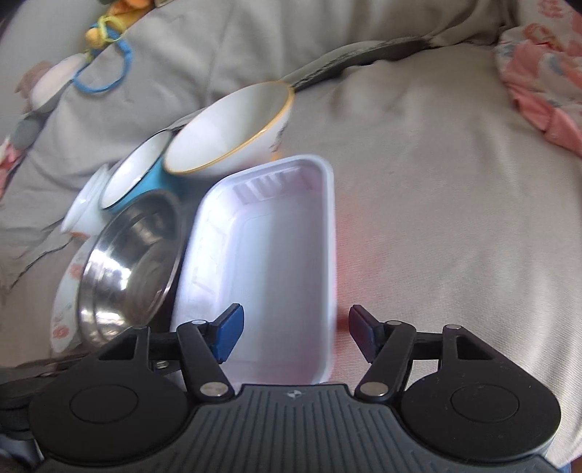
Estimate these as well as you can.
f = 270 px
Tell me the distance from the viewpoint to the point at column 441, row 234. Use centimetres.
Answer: Approximately 17.4 cm.
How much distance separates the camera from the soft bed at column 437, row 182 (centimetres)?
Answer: Approximately 19.5 cm.
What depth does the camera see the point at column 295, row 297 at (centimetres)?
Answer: Approximately 19.1 cm.
